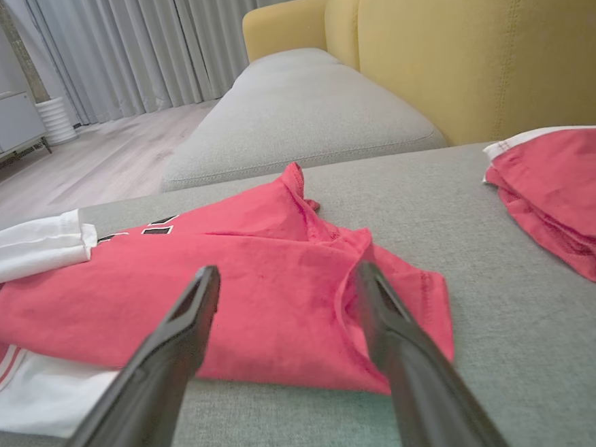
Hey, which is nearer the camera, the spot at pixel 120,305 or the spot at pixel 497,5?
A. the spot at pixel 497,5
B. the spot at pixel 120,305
B. the spot at pixel 120,305
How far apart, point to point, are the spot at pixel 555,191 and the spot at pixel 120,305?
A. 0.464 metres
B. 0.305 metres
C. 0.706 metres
B. 0.305 metres
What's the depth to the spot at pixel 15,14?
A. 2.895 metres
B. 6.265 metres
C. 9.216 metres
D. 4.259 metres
A. 2.895 metres
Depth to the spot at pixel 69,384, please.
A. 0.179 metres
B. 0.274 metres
A. 0.179 metres
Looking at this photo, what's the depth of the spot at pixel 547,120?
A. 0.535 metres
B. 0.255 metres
A. 0.535 metres
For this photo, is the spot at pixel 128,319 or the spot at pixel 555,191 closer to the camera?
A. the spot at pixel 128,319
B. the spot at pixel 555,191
A. the spot at pixel 128,319
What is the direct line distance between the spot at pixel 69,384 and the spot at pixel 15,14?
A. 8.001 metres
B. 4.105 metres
B. 4.105 metres
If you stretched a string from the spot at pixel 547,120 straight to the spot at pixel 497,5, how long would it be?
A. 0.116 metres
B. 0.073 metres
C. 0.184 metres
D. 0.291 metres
C. 0.184 metres
